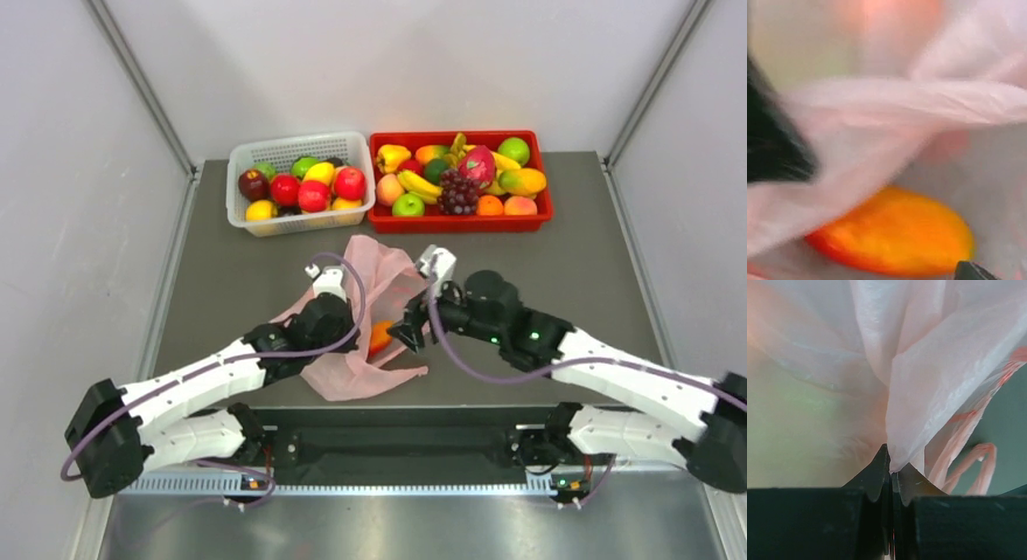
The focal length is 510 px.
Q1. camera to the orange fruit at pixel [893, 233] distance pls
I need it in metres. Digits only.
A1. 0.285

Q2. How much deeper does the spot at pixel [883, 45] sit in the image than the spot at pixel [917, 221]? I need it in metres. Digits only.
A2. 0.074

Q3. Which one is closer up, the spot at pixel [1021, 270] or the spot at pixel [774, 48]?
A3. spot at pixel [1021, 270]

